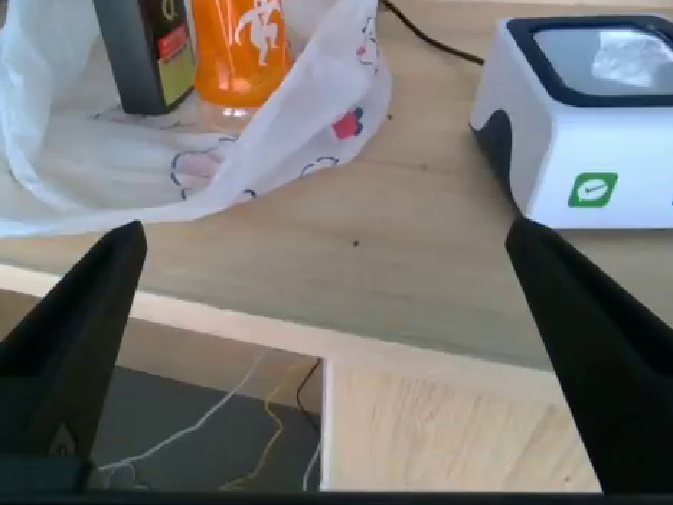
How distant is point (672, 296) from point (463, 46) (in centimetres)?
30.0

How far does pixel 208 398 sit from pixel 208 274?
3.425 feet

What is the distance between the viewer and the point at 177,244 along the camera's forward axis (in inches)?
8.45

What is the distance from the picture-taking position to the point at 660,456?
0.251 feet

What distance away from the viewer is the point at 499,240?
0.756 feet

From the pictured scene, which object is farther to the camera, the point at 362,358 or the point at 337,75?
the point at 337,75

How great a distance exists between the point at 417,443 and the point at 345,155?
0.158 meters

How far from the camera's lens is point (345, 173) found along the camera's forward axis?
0.866 feet

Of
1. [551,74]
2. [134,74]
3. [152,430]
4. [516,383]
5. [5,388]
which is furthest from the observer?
[152,430]

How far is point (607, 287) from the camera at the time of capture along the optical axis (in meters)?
0.098

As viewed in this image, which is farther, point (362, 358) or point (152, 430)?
point (152, 430)

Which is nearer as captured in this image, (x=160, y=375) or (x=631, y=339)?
(x=631, y=339)

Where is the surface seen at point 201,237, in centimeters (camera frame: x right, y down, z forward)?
(-6.5, -0.7, 21.9)

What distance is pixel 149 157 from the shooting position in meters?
0.260

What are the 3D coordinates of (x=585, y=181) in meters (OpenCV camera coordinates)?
(0.109, -0.032, 0.215)

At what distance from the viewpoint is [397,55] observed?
1.300 feet

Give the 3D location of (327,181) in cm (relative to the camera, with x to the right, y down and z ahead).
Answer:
(-0.5, -3.9, 25.8)

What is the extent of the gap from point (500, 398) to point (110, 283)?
0.550 feet

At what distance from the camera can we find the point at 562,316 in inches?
4.05

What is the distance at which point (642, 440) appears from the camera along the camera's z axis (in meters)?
0.080

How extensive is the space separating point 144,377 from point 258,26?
111.7cm

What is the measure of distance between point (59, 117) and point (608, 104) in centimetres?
29.5

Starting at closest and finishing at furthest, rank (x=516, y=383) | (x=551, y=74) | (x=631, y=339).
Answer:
(x=631, y=339)
(x=516, y=383)
(x=551, y=74)
